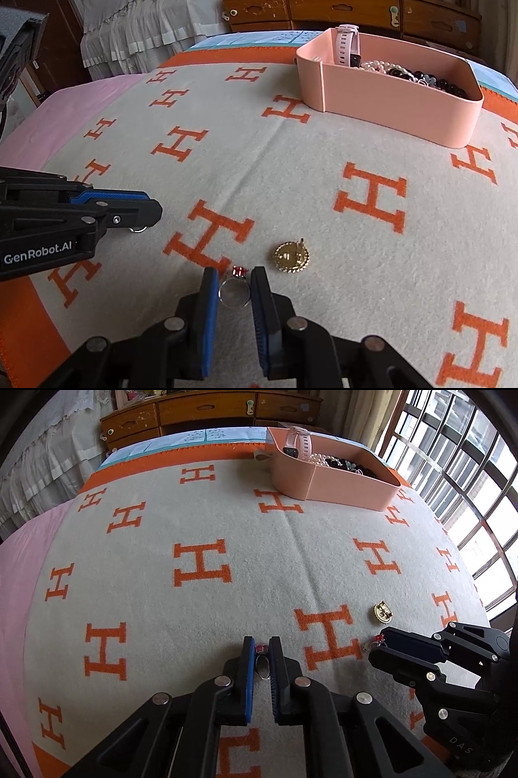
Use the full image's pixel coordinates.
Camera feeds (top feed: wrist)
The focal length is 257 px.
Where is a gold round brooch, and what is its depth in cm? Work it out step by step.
Position in the image: (291, 257)
Opposite edges: (271, 262), (308, 252)
Span in pixels = sqrt((308 - 271)^2 + (262 - 252)^2) = 38 px
Real span: about 2.0 cm
Distance = focal length * real span / span in pixels = 257 * 2.0 / 38 = 13.5 cm
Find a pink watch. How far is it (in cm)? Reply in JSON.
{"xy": [347, 43], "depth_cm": 18.9}
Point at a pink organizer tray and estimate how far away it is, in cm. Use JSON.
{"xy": [392, 108], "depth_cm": 16.4}
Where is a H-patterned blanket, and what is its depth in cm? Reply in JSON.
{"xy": [316, 186], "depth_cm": 16.0}
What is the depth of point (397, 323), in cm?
9.5
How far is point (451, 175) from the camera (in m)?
0.135
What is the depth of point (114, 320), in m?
0.134
